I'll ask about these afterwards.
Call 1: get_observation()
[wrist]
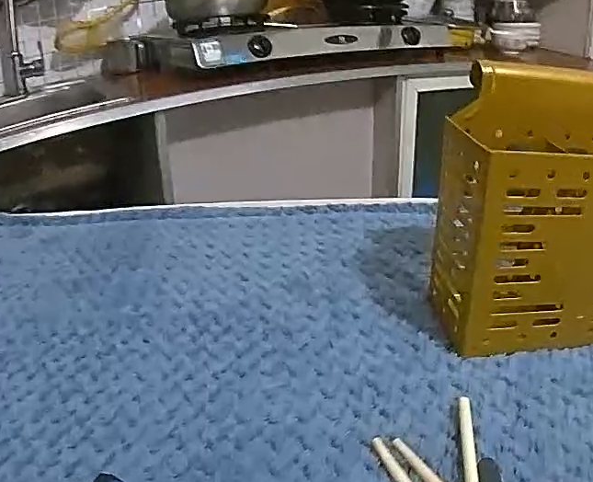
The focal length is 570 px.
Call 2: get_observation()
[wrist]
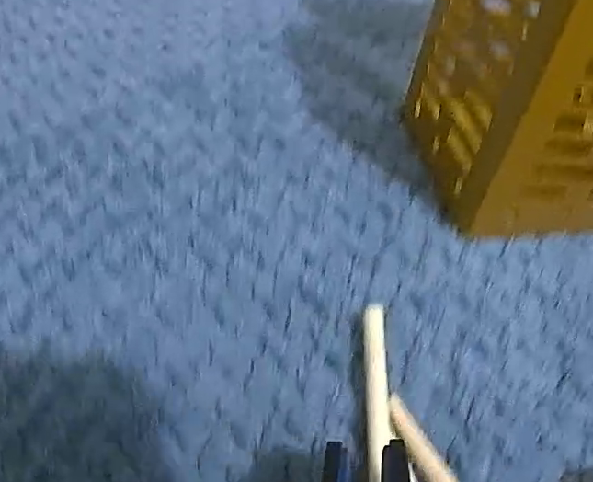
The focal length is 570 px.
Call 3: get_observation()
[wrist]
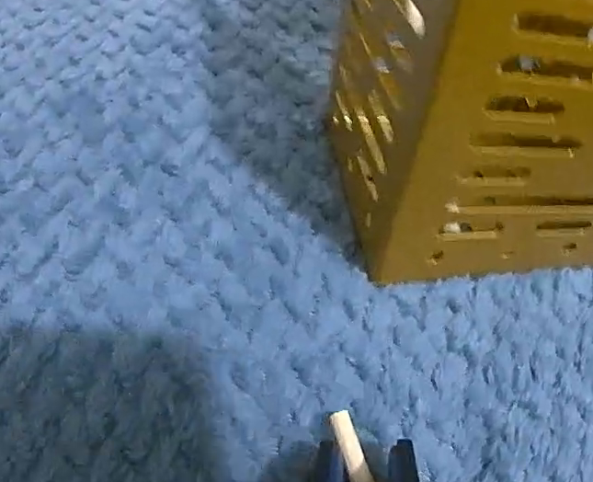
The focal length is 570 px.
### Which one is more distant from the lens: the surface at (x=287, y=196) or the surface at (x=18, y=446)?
the surface at (x=287, y=196)

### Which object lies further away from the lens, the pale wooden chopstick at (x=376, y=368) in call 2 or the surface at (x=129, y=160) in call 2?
the surface at (x=129, y=160) in call 2

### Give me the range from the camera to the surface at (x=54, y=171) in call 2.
about 0.196 m

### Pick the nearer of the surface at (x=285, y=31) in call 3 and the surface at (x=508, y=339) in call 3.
the surface at (x=508, y=339) in call 3

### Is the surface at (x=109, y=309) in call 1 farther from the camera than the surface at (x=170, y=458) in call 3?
yes

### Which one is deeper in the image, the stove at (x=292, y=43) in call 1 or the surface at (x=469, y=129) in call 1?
the stove at (x=292, y=43) in call 1

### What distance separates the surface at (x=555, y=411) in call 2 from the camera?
about 0.153 m

